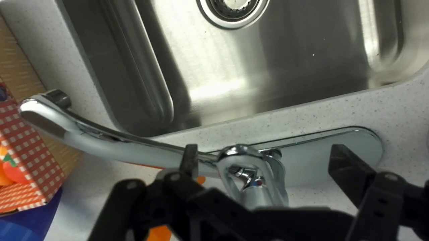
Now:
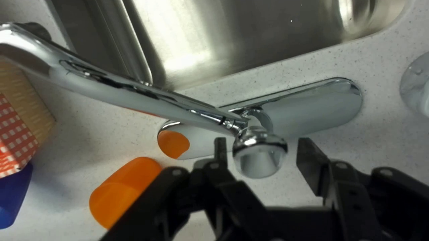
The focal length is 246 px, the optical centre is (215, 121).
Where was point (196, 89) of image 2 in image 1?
[209, 129]
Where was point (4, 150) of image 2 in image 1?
[34, 186]
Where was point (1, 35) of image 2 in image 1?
[29, 104]
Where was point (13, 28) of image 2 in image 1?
[38, 101]
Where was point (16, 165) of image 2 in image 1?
[43, 199]
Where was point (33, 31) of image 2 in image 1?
[54, 99]
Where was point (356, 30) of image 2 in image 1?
[381, 69]
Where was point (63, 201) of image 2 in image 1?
[87, 222]
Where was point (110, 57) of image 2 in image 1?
[135, 89]
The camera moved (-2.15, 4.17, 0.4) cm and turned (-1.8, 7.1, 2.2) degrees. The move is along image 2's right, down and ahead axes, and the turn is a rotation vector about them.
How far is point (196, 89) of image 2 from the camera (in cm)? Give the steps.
In image 1: (209, 129)
Lens distortion: small
Without the rotation = (209, 129) rotated by (1.8, -7.1, -2.2) degrees = (178, 122)
Disparity in y = 122 - 89 = 33 px
Pixels from centre = 122 - 121 = 1 px
Depth = (focal length × move down - pixels from centre × move ahead) / disparity = (246 × 4.17 - 1 × 0.4) / 33 = (1025.82 - 0.4) / 33 = 1025.42 / 33 = 31.1 cm
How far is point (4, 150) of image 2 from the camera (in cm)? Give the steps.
In image 1: (34, 186)
Lens distortion: small
Without the rotation = (34, 186) rotated by (1.8, -7.1, -2.2) degrees = (-13, 192)
Disparity in y = 192 - 150 = 42 px
Pixels from centre = 192 - 121 = 71 px
Depth = (focal length × move down - pixels from centre × move ahead) / disparity = (246 × 4.17 - 71 × 0.4) / 42 = (1025.82 - 28.4) / 42 = 997.42 / 42 = 23.7 cm
